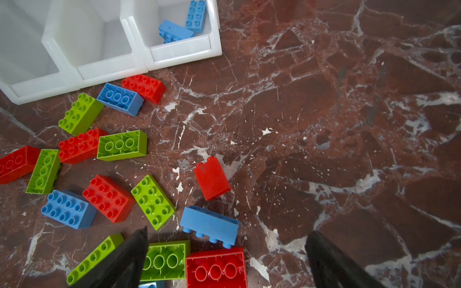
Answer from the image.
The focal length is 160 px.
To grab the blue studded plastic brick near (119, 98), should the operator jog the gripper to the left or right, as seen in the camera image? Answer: left
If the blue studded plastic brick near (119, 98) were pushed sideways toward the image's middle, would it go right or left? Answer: right
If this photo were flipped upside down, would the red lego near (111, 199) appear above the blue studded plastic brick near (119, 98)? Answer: yes
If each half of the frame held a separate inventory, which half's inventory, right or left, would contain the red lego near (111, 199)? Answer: left
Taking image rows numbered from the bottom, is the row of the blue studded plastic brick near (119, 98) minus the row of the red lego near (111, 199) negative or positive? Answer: positive
